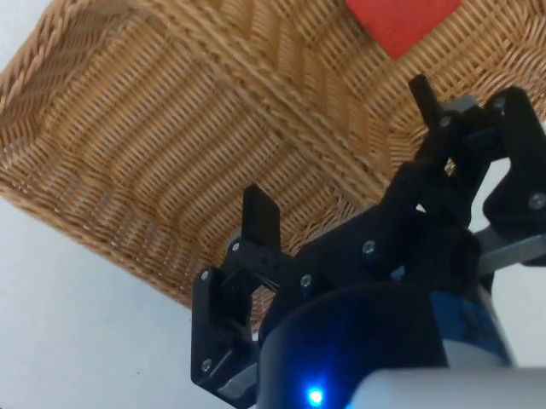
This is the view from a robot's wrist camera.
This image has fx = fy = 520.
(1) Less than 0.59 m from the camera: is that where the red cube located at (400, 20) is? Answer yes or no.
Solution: Yes
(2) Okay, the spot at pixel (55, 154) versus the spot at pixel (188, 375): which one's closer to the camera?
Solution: The spot at pixel (55, 154)
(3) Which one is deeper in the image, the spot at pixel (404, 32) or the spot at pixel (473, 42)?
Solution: The spot at pixel (473, 42)
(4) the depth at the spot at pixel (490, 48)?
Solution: About 0.384 m
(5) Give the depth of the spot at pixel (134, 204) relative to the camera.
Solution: About 0.451 m
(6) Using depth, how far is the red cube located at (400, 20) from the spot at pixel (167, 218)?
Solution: About 0.261 m
